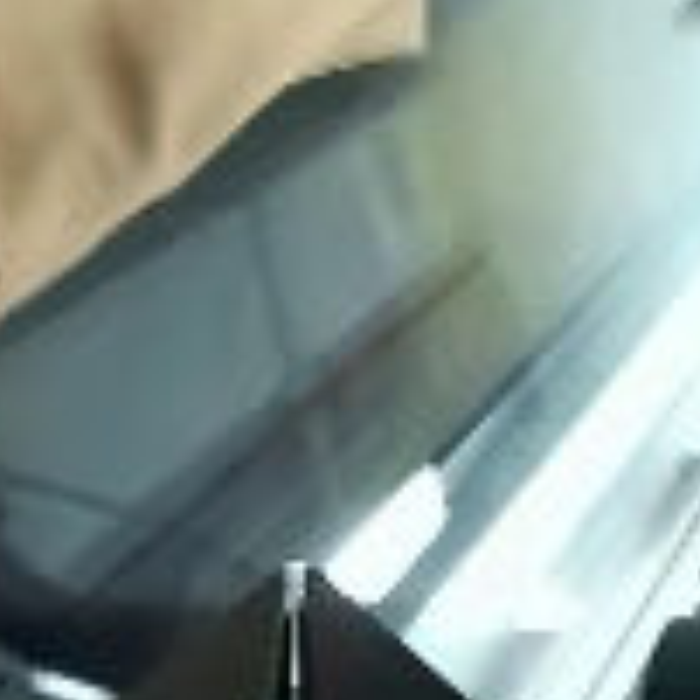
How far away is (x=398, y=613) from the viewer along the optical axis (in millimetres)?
581

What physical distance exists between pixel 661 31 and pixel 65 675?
532mm

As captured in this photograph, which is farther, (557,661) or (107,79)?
(557,661)

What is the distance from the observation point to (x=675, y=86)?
0.864m

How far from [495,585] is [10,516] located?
25.8cm

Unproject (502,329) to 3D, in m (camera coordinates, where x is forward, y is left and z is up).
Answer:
(0.680, -0.062, 0.008)

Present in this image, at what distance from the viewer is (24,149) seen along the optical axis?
1.299 feet

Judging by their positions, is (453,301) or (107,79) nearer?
(107,79)

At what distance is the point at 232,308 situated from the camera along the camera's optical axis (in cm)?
51.3

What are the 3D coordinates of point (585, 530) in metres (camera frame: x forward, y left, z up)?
(0.717, -0.101, -0.077)

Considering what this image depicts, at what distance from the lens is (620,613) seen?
2.386ft

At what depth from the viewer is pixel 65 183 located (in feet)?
1.333

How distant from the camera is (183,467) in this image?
0.487 m

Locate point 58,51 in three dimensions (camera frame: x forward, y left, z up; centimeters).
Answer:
(41.2, 7.2, 7.4)

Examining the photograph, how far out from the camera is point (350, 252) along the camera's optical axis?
0.576 m

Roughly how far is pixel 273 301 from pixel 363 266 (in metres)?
0.061

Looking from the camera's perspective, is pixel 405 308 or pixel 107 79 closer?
pixel 107 79

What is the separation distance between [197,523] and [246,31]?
14.5cm

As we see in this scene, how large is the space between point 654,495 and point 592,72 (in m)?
0.201

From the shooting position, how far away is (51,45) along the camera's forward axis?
0.410 m

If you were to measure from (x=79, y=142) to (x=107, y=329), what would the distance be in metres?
0.066
